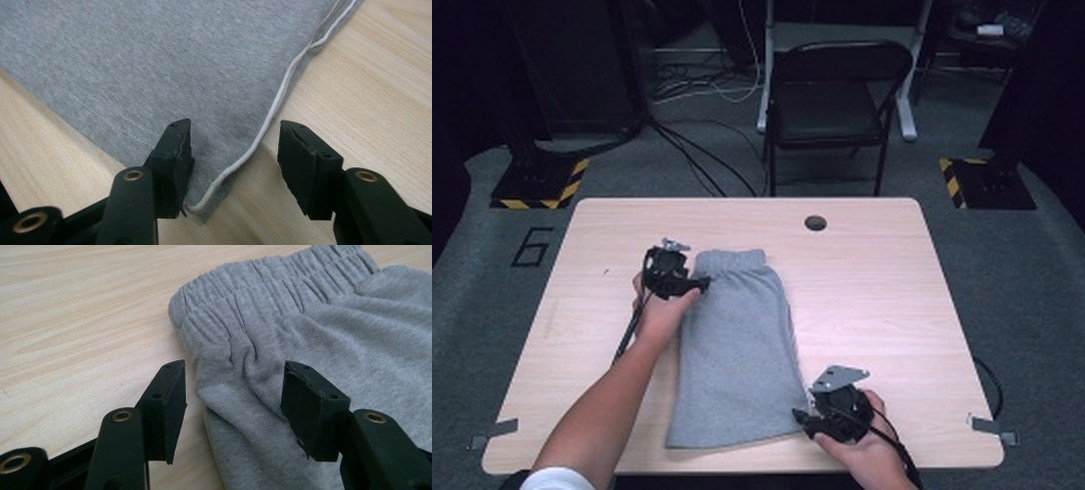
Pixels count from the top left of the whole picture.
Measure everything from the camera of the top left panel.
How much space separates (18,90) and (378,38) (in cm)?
22.1

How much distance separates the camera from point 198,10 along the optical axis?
5.87 inches

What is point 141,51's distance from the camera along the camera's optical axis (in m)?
0.137

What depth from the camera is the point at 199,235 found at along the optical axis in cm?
9.8

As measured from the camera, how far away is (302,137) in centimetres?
7.6

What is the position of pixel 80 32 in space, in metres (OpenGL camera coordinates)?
(-0.087, 0.058, -0.141)

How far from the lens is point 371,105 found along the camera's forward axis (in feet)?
0.395

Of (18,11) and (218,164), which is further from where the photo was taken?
(18,11)

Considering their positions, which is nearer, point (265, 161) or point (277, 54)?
point (265, 161)

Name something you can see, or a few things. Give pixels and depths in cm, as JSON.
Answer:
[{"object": "fabric", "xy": [179, 61], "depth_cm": 13.4}]

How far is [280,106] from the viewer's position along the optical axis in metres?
0.122

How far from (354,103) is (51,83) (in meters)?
0.174

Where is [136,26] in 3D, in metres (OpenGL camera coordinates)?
(-0.052, 0.063, -0.145)

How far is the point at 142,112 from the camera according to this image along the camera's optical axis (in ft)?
0.399

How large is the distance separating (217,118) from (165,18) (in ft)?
0.266

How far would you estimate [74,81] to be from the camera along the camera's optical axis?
0.423 ft

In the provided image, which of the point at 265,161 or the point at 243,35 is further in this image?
the point at 243,35

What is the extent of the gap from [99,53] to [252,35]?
96 mm
